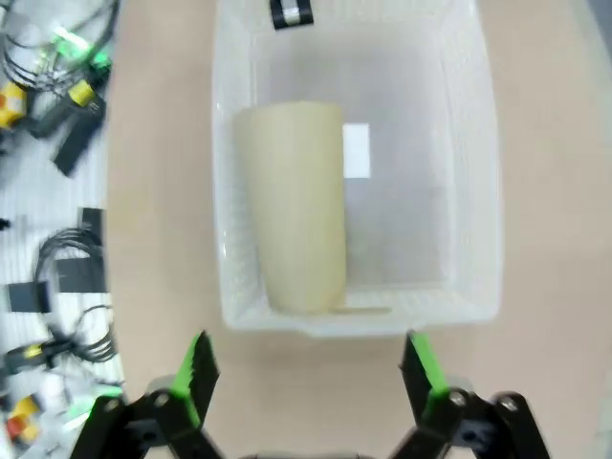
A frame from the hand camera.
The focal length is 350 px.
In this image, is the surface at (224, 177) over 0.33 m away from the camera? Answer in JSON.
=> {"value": false}
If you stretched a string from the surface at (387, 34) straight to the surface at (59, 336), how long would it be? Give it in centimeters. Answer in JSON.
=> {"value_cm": 69}
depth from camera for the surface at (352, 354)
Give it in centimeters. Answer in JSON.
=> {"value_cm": 32}
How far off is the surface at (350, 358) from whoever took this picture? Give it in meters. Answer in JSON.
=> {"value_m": 0.32}
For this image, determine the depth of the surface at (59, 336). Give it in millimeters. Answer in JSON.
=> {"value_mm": 507}
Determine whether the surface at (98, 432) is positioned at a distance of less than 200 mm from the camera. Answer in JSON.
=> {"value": true}
